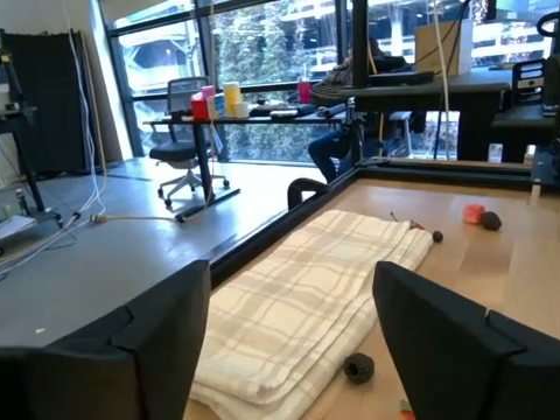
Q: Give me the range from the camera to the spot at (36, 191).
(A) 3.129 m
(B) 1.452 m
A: (A) 3.129 m
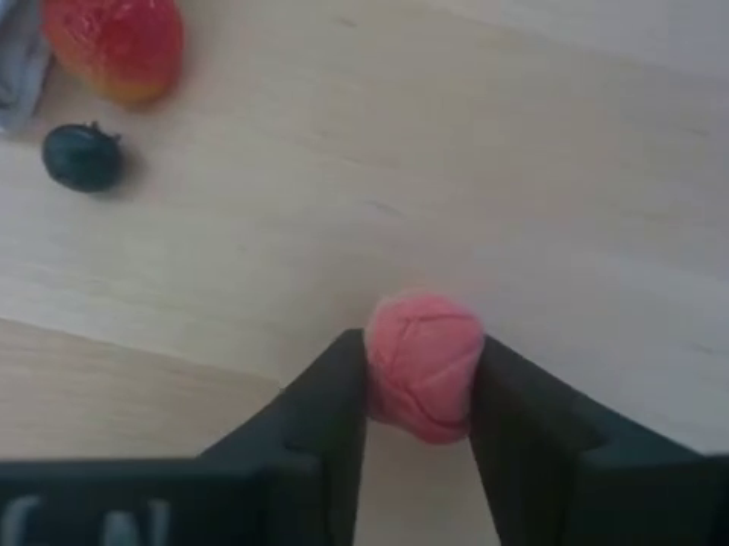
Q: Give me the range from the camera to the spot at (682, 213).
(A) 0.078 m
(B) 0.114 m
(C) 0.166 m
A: (B) 0.114 m
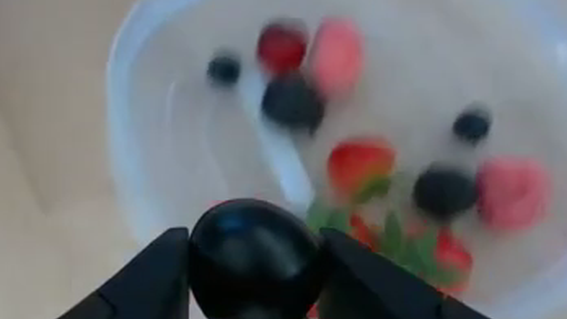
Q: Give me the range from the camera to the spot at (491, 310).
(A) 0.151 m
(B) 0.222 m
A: (B) 0.222 m
